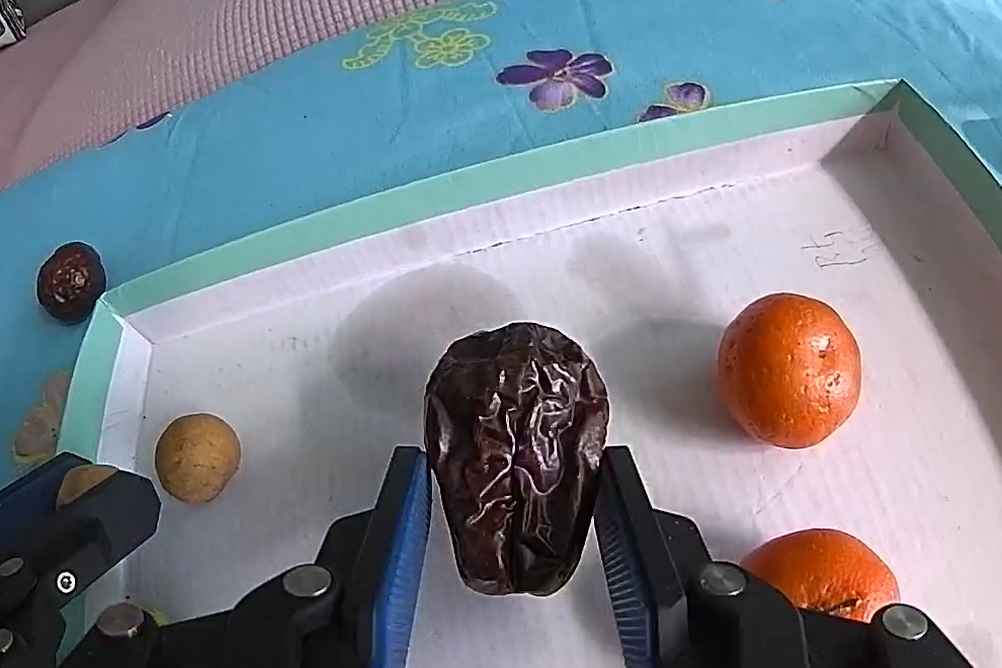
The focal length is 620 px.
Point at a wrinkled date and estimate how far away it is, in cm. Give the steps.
Position in the image: (516, 455)
Opposite edges: (517, 322), (517, 594)
Apparent size = 594 - 322 = 272 px
Real size ≈ 5.3 cm
Depth = focal length · real size / apparent size = 620 · 5.3 / 272 = 12.1 cm
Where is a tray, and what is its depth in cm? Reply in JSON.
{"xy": [955, 267], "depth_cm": 15.5}
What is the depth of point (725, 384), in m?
0.14
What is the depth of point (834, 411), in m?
0.12
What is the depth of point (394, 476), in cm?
10.7
